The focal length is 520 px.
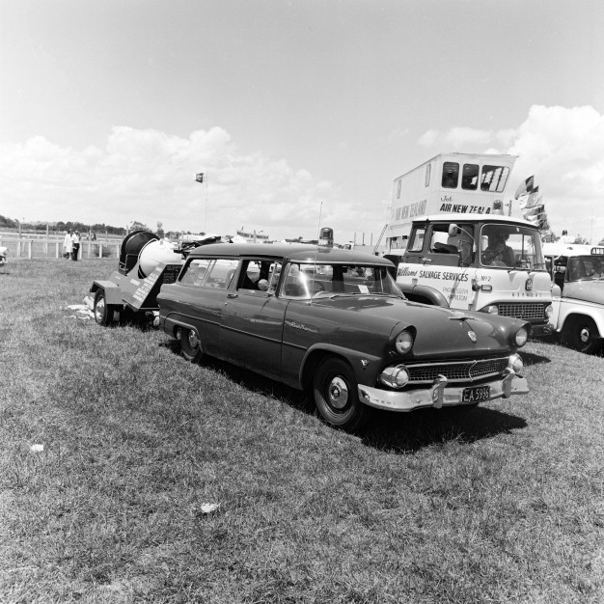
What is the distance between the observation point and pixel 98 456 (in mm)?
3803

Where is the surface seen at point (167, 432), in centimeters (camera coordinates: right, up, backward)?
(-112, -109, -430)

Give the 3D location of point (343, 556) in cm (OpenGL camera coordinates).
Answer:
(22, -135, -275)

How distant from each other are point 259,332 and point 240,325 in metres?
0.38

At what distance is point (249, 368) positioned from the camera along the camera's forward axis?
5607 mm

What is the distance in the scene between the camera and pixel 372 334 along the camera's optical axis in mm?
4161

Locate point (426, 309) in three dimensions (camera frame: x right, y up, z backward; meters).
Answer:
(1.19, -0.07, -4.93)

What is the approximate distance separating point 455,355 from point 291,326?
154cm

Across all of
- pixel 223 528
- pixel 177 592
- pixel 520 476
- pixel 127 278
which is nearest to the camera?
pixel 177 592

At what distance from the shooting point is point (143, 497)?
10.7 feet

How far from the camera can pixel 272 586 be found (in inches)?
98.4

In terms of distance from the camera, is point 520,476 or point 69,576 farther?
point 520,476

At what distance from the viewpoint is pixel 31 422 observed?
438 cm

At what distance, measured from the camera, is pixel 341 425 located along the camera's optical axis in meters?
4.47

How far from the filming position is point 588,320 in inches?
350

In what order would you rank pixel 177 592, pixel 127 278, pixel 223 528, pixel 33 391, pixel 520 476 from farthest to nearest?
1. pixel 127 278
2. pixel 33 391
3. pixel 520 476
4. pixel 223 528
5. pixel 177 592

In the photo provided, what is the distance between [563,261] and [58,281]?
1374 centimetres

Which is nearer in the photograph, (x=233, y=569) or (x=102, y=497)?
(x=233, y=569)

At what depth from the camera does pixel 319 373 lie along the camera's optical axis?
4759 millimetres

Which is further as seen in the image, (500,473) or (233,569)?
(500,473)

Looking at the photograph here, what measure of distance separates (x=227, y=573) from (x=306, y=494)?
0.92 metres

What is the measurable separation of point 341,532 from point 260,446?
4.20 feet

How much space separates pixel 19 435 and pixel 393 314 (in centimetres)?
323
